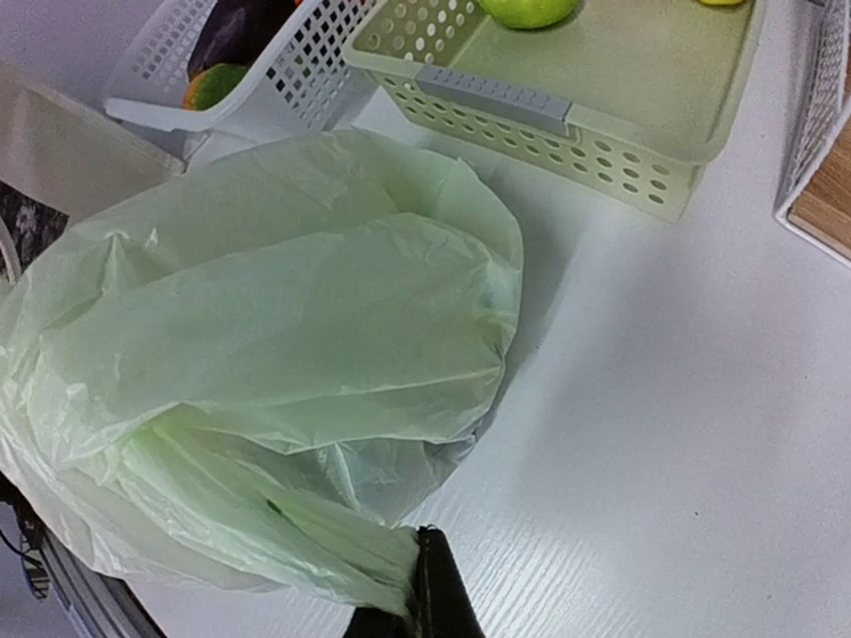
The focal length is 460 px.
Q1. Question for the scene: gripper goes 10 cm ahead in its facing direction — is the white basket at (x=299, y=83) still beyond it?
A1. yes

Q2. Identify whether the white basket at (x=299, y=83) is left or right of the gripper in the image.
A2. I'm going with left.

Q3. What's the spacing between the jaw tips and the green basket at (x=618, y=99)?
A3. The fingertips are 27.8 cm from the green basket at (x=618, y=99).

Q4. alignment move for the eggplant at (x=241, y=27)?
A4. Correction is 15.8 cm left and 18.0 cm up.

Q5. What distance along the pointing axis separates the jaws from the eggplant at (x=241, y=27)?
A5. It's 37.3 cm.

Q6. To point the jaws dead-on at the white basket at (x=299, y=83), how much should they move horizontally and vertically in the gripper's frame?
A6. Aligning the claw with the white basket at (x=299, y=83) in gripper coordinates takes 7.3 cm left and 10.9 cm up.

